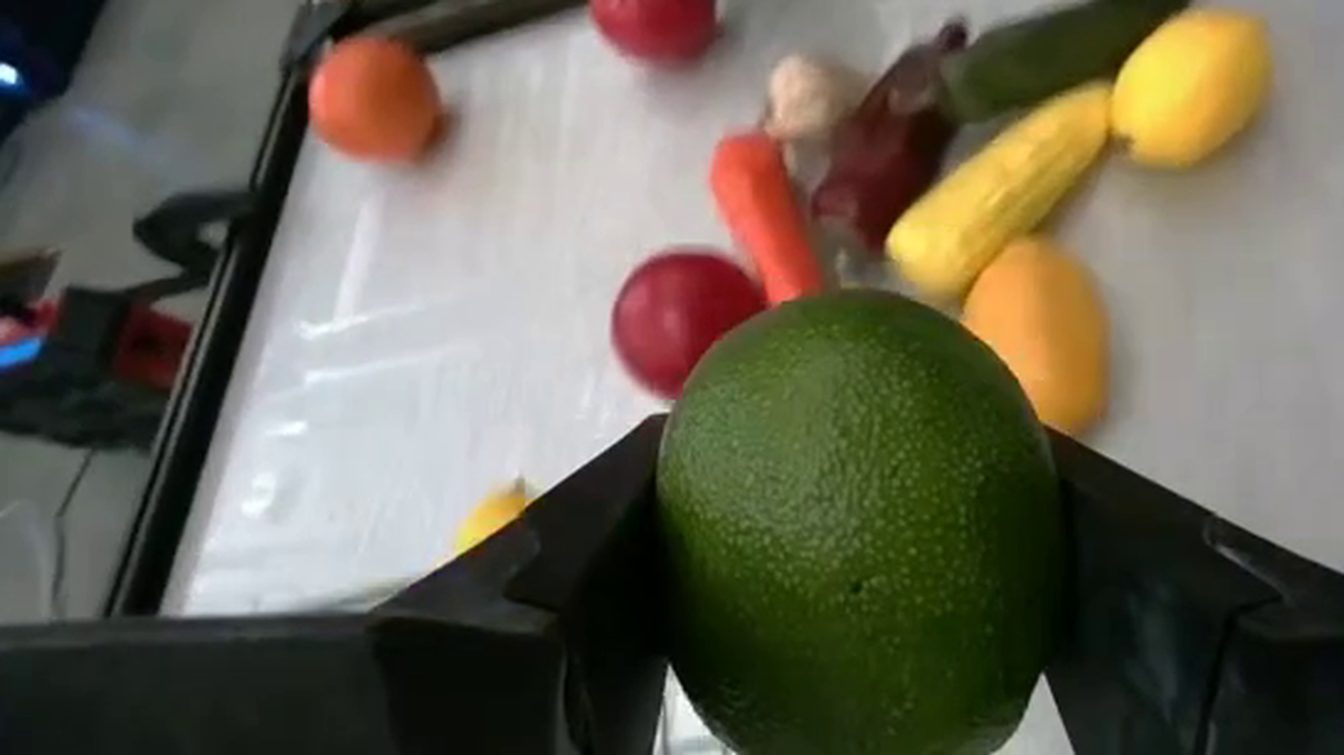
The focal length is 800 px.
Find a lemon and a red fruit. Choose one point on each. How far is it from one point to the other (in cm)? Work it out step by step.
Lemon: at (1192, 85), depth ≈ 29.8 cm
Red fruit: at (689, 297), depth ≈ 33.0 cm
Offset across the image ≈ 20.8 cm
Depth offset = 33.0 - 29.8 = 3.2 cm
Distance = sqrt(offset across the image^2 + depth offset^2) = sqrt(20.8^2 + 3.2^2) = 21.0 cm
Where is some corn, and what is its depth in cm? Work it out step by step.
Location: (1012, 183)
Edge pixels: (905, 277), (1107, 96)
Size in the image = sqrt((1107 - 905)^2 + (277 - 96)^2) = 271 px
Actual size ≈ 11.3 cm
Depth = focal length * actual size / size in the image = 800 * 11.3 / 271 = 33.4 cm
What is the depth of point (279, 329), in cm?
50.6
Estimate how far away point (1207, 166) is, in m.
0.331
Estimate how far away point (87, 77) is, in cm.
254.8
